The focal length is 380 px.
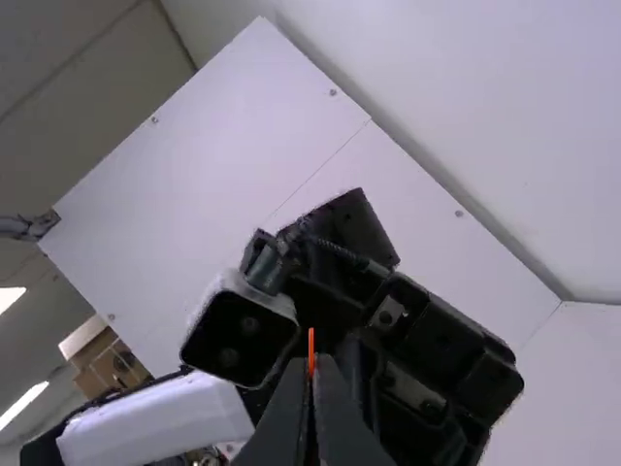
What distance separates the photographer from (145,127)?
903mm

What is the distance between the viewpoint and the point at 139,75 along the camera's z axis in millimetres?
2000

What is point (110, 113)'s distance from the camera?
6.599ft

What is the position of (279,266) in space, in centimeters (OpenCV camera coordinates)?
(-1.4, 1.3, 16.9)

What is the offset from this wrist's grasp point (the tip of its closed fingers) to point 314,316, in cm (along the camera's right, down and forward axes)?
(0.1, 0.3, 9.0)

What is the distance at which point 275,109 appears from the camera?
2.959ft

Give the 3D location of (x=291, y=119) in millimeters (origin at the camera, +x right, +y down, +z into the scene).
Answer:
(-48, -278, 898)

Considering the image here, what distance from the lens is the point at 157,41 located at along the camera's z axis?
195.1 cm

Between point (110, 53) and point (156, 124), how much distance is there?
1.250 m

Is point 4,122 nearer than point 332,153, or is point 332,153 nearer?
point 332,153

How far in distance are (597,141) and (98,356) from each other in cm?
271.9

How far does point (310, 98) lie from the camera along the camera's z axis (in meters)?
0.905

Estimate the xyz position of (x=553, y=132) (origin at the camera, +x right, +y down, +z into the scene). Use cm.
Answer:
(35.6, -15.5, 55.5)

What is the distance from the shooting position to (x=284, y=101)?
90.4cm

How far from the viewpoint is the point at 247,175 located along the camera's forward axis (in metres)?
0.884

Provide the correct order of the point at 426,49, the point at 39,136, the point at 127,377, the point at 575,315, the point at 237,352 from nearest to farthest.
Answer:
the point at 237,352, the point at 426,49, the point at 575,315, the point at 39,136, the point at 127,377

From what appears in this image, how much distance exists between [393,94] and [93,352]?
2468 mm

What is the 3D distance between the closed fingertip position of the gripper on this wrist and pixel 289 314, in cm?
7.4

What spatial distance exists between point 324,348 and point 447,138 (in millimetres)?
695

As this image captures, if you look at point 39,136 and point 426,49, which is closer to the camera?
point 426,49

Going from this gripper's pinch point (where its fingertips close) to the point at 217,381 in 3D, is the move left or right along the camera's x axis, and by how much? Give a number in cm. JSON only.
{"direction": "left", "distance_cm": 6.7}

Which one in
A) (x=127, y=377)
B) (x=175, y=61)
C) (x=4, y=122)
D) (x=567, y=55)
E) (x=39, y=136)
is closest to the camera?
(x=567, y=55)

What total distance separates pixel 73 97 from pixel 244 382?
6.954ft

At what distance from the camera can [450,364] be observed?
16.1 centimetres

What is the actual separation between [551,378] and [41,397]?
4243mm

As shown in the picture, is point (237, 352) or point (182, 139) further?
point (182, 139)

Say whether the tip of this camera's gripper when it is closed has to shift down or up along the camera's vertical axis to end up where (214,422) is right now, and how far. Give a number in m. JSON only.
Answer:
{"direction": "down", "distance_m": 0.099}
